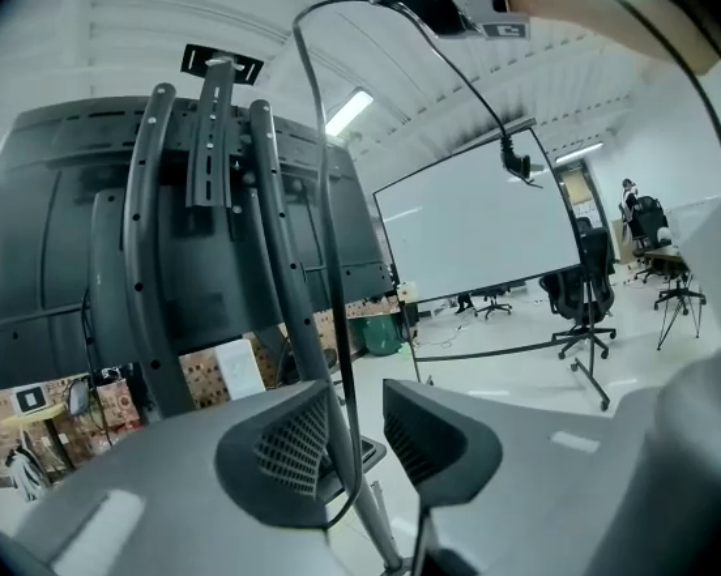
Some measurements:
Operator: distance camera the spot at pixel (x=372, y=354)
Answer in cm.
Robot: It's roughly 292.4 centimetres from the lens.
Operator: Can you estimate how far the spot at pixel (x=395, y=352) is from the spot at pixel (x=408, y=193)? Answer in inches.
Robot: Looks like 83.8 inches.
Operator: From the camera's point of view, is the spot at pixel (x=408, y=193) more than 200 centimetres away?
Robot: No
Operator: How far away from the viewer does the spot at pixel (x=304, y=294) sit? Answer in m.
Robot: I'd say 0.307 metres.
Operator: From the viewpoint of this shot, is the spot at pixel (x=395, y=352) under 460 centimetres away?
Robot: Yes
